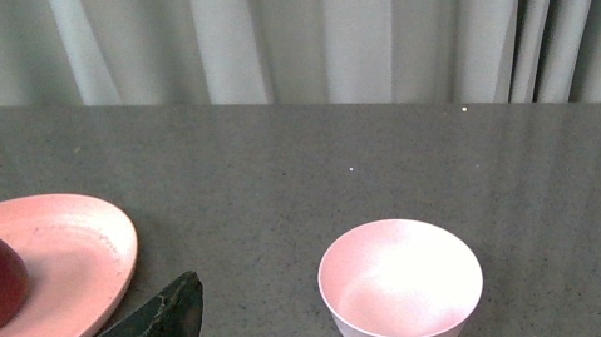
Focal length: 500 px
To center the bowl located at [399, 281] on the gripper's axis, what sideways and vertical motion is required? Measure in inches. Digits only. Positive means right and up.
[0.7, -8.6]

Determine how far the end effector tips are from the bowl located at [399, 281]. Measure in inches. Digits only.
12.9

